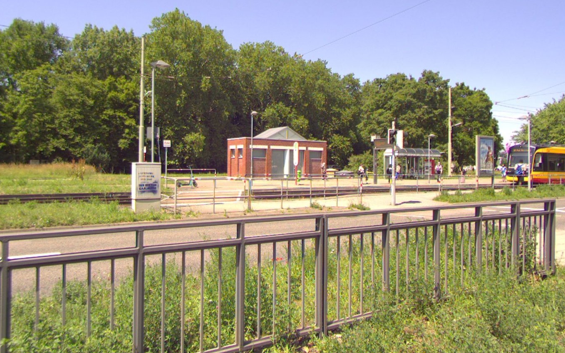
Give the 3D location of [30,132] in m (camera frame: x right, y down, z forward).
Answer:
(-30.30, -5.10, 46.26)

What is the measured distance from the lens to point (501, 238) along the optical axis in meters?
5.10

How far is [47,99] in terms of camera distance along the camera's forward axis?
4470cm

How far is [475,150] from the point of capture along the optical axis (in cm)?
2123

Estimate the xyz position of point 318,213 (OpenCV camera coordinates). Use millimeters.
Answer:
(1098, 1129, 13253)

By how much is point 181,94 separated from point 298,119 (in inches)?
904

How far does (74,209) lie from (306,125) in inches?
2704

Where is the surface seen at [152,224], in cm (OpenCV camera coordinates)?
(-336, 119, 1035)

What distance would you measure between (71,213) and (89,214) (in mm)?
459

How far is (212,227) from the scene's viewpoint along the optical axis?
9885 mm

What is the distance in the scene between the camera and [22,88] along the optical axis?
52.7 meters

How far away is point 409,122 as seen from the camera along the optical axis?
74.5 metres

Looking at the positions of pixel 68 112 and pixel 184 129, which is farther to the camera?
pixel 184 129

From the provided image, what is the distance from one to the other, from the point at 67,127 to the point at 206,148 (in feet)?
64.7

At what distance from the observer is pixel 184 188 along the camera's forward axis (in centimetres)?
2084

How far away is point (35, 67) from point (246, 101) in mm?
31815

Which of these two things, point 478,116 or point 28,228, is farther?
point 478,116

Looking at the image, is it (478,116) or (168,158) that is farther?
(478,116)

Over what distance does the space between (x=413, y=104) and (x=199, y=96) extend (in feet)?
103

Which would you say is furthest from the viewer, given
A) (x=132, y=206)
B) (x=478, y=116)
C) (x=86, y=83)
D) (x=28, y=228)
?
(x=478, y=116)

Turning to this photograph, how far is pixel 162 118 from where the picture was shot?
52336 mm

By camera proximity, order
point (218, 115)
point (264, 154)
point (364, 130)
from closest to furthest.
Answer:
point (264, 154)
point (218, 115)
point (364, 130)

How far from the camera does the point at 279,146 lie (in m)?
34.6
